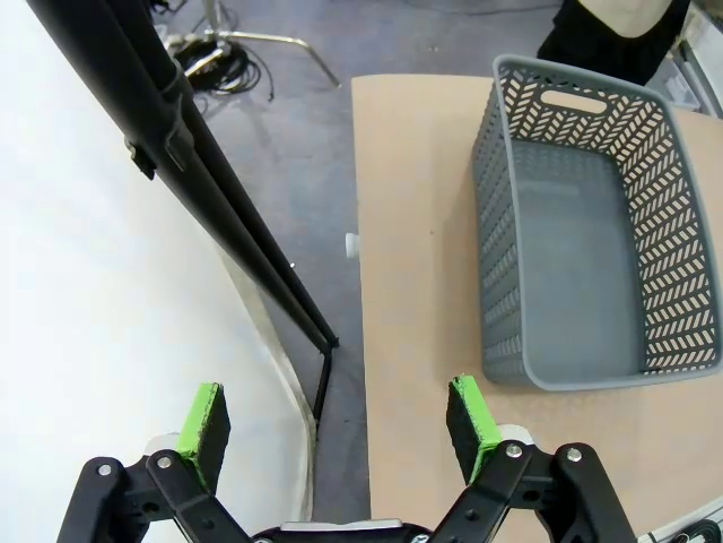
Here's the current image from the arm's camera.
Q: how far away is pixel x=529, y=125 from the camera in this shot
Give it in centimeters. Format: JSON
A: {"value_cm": 42.4}
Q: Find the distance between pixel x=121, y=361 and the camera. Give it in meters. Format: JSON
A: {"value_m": 0.416}
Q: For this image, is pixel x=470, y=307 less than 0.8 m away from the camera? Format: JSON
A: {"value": true}
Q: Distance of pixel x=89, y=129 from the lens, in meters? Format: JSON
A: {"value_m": 0.651}
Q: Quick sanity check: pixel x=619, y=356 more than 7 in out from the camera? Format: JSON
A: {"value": true}
